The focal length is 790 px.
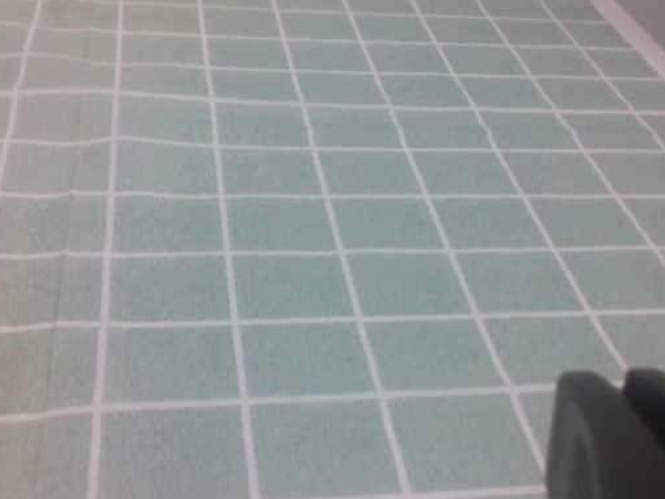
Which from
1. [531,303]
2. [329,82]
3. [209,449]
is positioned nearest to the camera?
[209,449]

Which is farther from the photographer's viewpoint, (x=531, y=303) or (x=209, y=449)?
(x=531, y=303)

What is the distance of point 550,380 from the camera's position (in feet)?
1.11

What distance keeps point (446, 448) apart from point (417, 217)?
0.495 ft

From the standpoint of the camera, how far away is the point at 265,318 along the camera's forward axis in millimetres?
343

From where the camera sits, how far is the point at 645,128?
1.753 feet

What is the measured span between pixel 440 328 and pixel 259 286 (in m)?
0.08

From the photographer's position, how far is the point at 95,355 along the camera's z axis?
313 millimetres

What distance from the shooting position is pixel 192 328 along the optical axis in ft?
1.09

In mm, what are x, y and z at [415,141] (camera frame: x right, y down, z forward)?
(50, -65, 482)

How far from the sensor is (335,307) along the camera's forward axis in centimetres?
35.5

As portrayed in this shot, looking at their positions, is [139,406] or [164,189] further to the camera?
[164,189]

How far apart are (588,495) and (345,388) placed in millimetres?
237

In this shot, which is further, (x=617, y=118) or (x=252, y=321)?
(x=617, y=118)

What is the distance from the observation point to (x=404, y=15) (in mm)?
633

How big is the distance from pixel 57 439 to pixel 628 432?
23.1 cm

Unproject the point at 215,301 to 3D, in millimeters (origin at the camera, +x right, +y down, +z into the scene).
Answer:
(-51, 23, 347)

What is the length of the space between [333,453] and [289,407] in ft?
0.09

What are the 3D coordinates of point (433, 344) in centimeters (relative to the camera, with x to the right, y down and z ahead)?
(4.4, 4.1, 34.4)

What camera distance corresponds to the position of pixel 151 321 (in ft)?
1.09

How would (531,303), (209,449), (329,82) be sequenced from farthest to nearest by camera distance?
(329,82) > (531,303) > (209,449)

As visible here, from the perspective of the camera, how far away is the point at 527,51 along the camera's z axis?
0.61 meters

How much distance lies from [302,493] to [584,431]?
0.19 metres
